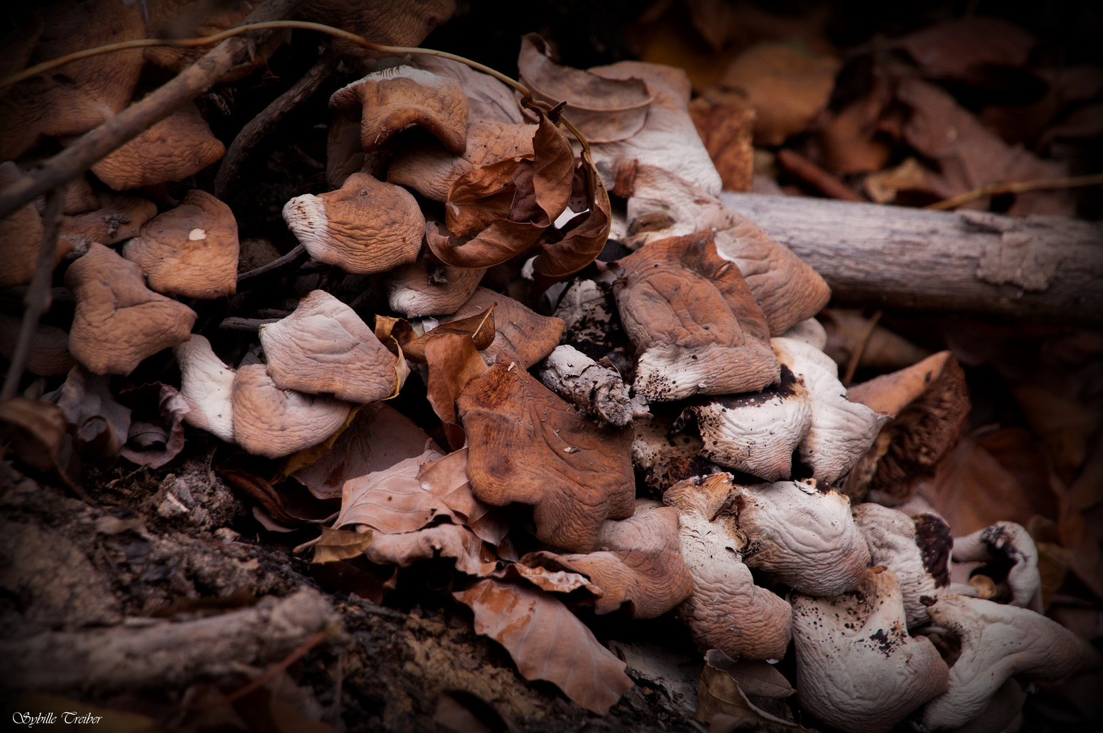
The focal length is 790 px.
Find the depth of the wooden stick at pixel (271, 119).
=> In this image, the depth of the wooden stick at pixel (271, 119) is roughly 190 mm.
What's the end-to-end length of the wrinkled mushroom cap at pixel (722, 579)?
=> The longest side of the wrinkled mushroom cap at pixel (722, 579) is approximately 44 mm.
